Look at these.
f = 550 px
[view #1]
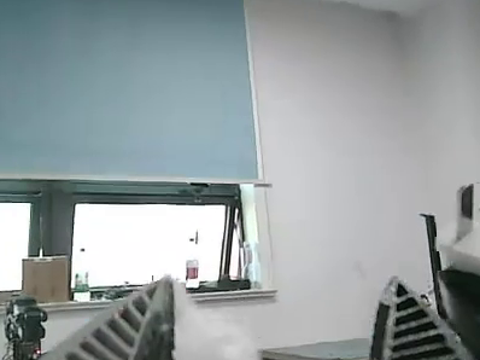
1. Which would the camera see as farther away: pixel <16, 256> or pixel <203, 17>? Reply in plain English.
That's pixel <203, 17>.
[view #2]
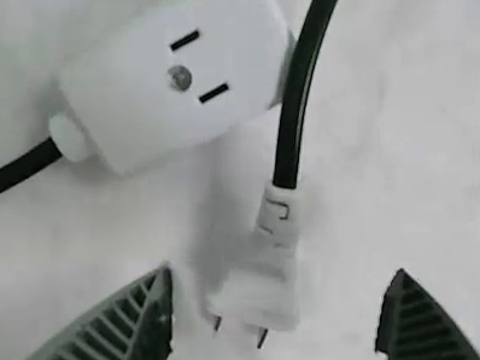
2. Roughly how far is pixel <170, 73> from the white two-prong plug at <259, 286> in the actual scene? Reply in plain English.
Around 0.2 feet.
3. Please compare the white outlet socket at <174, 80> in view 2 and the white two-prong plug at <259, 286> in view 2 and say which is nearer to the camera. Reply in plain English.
The white outlet socket is in front.
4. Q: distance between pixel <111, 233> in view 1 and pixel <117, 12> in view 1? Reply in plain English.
Roughly 2.7 feet in a straight line.
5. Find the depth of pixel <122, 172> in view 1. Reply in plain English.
6.2 feet.
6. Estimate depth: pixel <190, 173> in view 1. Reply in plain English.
Estimated at 6.6 feet.
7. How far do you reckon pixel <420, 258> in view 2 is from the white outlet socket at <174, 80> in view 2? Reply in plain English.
I get 0.3 feet.
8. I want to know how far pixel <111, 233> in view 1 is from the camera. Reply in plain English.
Roughly 6.7 feet from the viewpoint.
